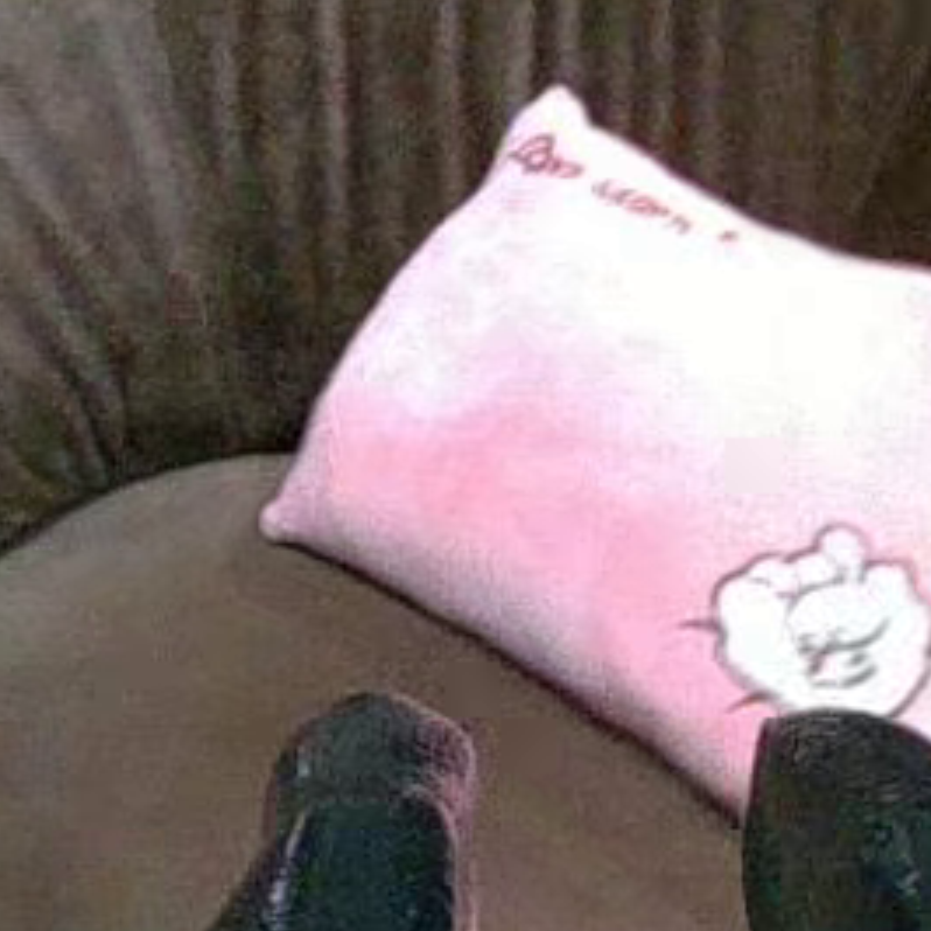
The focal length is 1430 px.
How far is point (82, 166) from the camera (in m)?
0.702
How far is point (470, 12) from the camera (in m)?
0.710
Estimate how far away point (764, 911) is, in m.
0.103
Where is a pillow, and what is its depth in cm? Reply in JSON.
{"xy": [736, 470], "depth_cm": 54.5}
